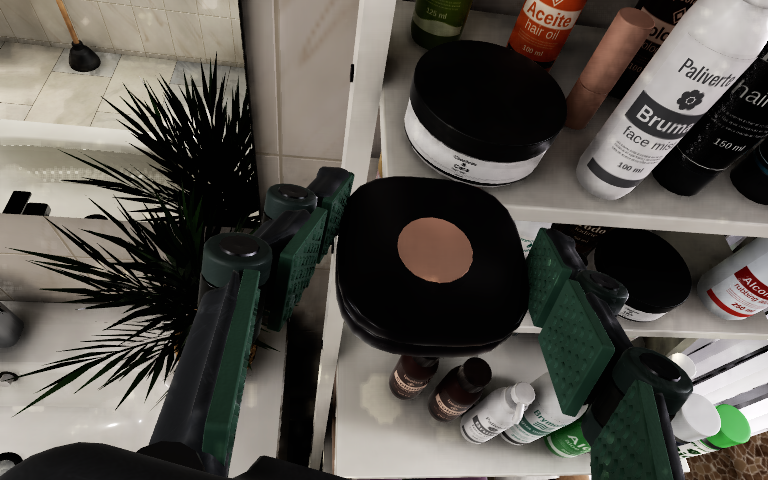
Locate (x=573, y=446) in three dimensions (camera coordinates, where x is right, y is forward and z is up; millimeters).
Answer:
(204, 507, -222)

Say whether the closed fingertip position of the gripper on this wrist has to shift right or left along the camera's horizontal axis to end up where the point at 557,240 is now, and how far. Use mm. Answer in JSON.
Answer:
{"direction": "right", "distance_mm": 43}

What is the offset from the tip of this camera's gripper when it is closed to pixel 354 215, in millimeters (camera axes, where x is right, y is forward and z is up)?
(-30, 9, 12)

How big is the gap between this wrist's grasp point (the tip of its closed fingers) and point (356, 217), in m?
0.033

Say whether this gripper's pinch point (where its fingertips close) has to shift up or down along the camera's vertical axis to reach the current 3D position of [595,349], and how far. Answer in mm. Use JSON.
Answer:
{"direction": "down", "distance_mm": 24}

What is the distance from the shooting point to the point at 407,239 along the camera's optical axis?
0.176 m

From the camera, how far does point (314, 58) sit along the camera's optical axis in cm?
41.8

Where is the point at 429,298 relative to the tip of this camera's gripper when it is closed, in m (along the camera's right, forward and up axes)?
(-0.003, -0.005, -0.017)

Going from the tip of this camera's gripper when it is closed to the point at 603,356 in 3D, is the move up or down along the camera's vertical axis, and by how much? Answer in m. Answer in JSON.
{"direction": "down", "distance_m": 0.026}

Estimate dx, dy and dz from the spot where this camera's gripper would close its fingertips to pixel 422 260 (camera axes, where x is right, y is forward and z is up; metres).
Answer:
(-0.005, 0.002, -0.005)

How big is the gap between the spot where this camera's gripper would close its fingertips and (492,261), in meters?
0.023

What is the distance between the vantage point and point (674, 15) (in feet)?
0.949

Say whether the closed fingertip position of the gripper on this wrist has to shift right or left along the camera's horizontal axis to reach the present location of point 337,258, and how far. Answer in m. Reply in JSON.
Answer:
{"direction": "left", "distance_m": 0.036}

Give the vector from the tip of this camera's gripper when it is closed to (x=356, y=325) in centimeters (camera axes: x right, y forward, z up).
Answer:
(-2.9, -0.6, -2.7)

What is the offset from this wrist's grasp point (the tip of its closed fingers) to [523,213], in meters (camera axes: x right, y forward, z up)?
(0.062, 0.106, 0.018)

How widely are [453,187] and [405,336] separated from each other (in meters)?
0.069

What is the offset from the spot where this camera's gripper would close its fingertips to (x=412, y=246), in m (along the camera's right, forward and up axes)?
(-0.009, 0.005, 0.000)

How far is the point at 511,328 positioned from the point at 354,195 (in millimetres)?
76

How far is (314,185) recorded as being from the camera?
0.160 meters

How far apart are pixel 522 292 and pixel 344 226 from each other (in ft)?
0.228
